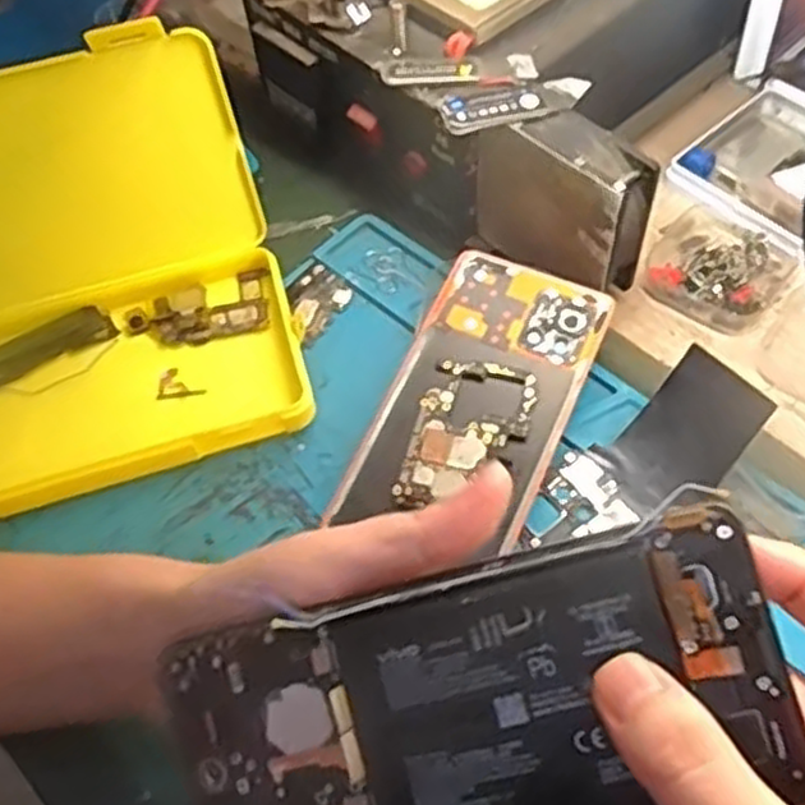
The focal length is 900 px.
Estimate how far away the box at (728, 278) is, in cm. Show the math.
Edges: (654, 242), (778, 300)
Real span ≈ 6.8 cm
Apparent span = √((778 − 654)² + (300 − 242)²) = 137 px
Distance from the camera = focal length × real span / apparent span = 900 × 6.8 / 137 = 44.7 cm
